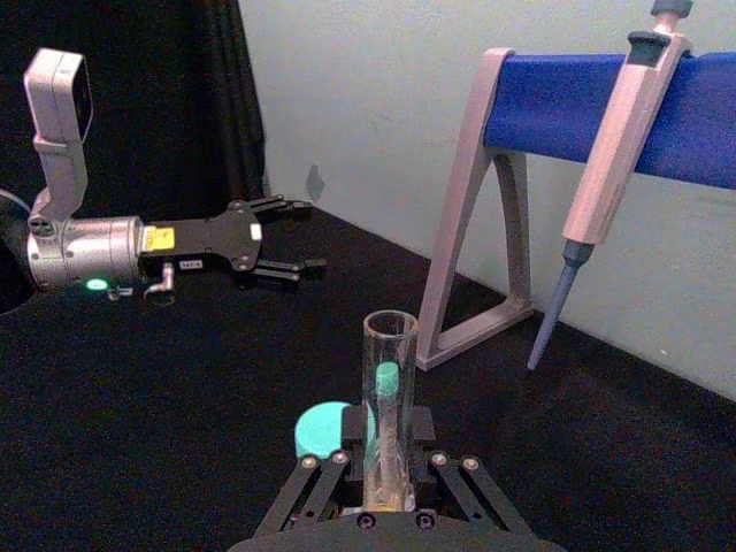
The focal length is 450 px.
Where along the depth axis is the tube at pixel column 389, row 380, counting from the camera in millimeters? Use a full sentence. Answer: The depth of the tube at pixel column 389, row 380 is 134 mm.
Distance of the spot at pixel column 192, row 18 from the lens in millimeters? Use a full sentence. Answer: The depth at the spot at pixel column 192, row 18 is 868 mm.
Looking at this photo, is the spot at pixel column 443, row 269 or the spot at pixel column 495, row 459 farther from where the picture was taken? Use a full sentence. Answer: Checking the spot at pixel column 443, row 269 against the spot at pixel column 495, row 459, the farther from the camera turns out to be the spot at pixel column 443, row 269.
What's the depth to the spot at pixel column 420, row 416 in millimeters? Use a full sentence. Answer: From the viewpoint of this photo, the spot at pixel column 420, row 416 is 149 mm away.
